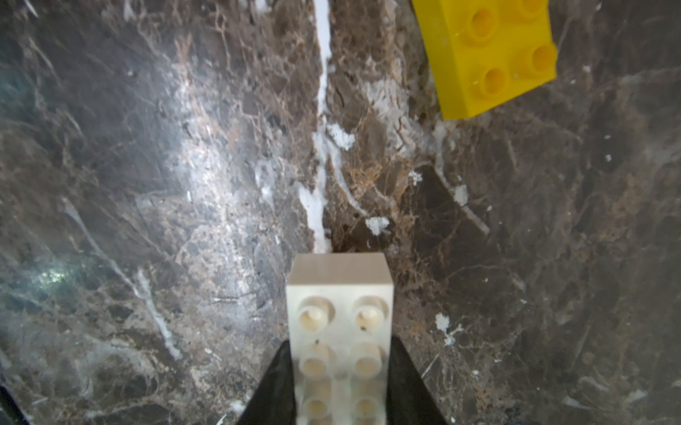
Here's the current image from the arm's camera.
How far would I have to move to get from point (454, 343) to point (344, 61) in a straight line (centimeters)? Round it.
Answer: 14 centimeters
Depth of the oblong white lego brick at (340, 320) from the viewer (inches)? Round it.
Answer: 3 inches
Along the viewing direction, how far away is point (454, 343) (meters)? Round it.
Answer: 0.14 meters
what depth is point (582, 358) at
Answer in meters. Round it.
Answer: 0.15 meters
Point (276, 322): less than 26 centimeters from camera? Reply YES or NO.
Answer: YES
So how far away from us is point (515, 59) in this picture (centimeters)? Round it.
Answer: 8 centimeters
